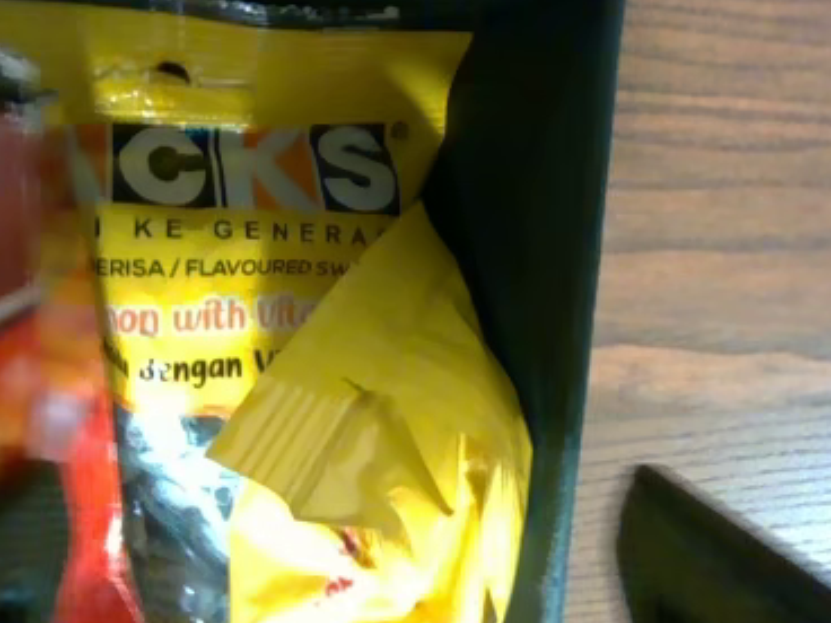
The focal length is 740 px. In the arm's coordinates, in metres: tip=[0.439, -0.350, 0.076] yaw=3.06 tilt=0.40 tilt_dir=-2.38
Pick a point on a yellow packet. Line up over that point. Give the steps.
Yellow packet: pixel (371, 441)
Spot straight below the gripper: (311, 471)
Offset right in the picture ≈ 0.009 m
Offset up in the picture ≈ 0.004 m
Picture right, in the arm's axes = (cos(yaw), sin(yaw)) = (cos(3.06), sin(3.06)) = (-0.997, 0.082)
Picture up, in the arm's axes = (-sin(yaw), cos(yaw)) = (-0.082, -0.997)
Move = offset right · picture right + offset up · picture up = 0.009 · (-0.997, 0.082) + 0.004 · (-0.082, -0.997) = (-0.009, -0.003) m
Target = tip + move = (0.439, -0.350) + (-0.009, -0.003) = (0.430, -0.353) m
Distance to move = √((-0.009)² + (-0.003)²) = 0.009 m
Already lined up (within 0.02 m)? 0.009 < 0.02, so yes
